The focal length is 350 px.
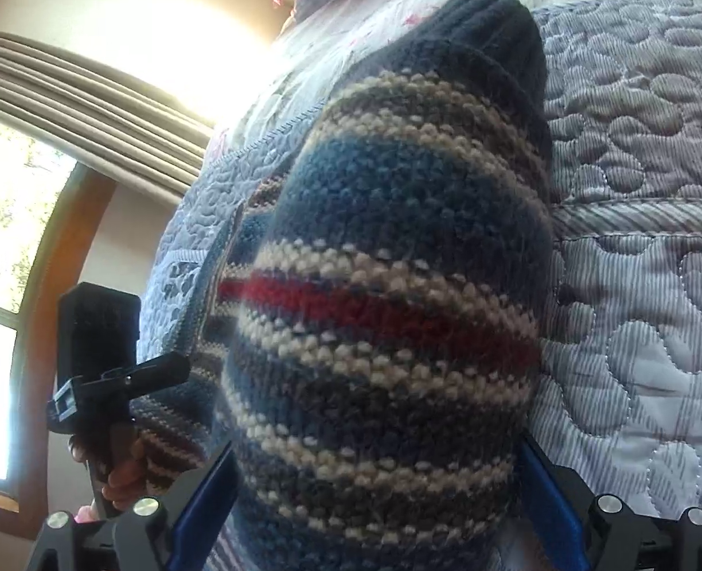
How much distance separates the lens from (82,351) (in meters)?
0.208

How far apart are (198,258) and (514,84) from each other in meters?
0.399

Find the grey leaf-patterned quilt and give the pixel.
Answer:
[691,346]

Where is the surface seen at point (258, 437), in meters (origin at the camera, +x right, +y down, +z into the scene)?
(-0.025, 0.039, 0.084)

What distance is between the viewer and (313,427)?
3.03 inches

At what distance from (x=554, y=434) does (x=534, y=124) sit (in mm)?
103

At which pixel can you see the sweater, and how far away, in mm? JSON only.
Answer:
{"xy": [388, 346], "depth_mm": 77}

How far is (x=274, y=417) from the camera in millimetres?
82

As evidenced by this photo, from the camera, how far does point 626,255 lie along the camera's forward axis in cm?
9.8

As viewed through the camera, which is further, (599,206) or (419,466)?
(599,206)

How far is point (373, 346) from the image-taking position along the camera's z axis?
0.077 m

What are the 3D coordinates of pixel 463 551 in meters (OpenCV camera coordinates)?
(0.030, 0.073, 0.073)

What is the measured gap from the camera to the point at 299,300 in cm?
8.5

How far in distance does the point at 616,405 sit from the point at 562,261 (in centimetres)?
6.0

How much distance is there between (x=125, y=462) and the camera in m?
0.200

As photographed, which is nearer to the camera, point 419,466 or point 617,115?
point 419,466

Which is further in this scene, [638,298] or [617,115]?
[617,115]

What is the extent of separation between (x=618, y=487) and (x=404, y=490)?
70 mm

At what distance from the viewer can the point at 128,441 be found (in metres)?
0.206
